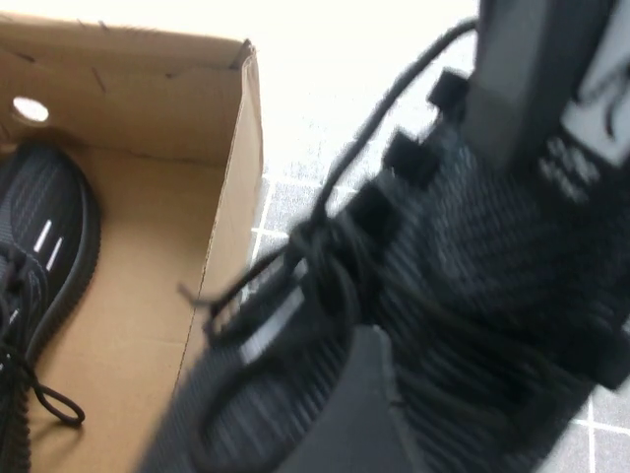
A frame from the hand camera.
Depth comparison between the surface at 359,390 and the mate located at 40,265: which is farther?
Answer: the mate located at 40,265
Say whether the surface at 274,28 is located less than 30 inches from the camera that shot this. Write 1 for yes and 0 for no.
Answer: 1
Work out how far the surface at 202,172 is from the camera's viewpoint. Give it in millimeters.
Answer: 449 millimeters
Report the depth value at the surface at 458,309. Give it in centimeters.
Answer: 13.1 centimeters
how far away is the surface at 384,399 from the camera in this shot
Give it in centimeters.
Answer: 8.3 centimeters
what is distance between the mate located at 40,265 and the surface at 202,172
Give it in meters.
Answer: 0.140 meters
